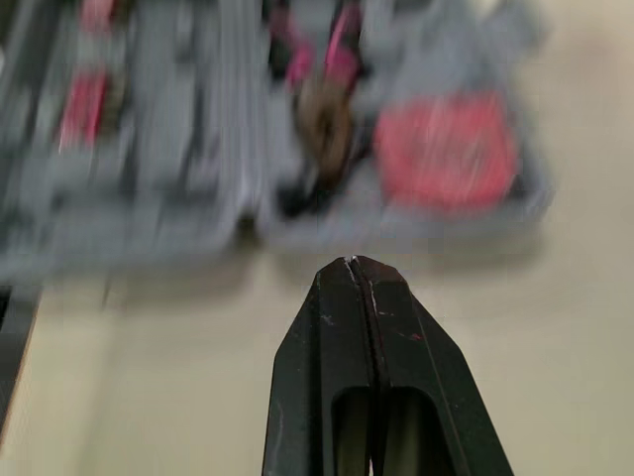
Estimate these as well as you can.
> Which of the image's two halves, left or right, should you print if you want the grey tool case at <203, 148> out of the print?
right
> In which direction, right or left, would the red tape measure travel across the frame if it were taken away from the middle?
right
> If the photo were flipped horizontally, which side would the red tape measure be on, left or right?
left
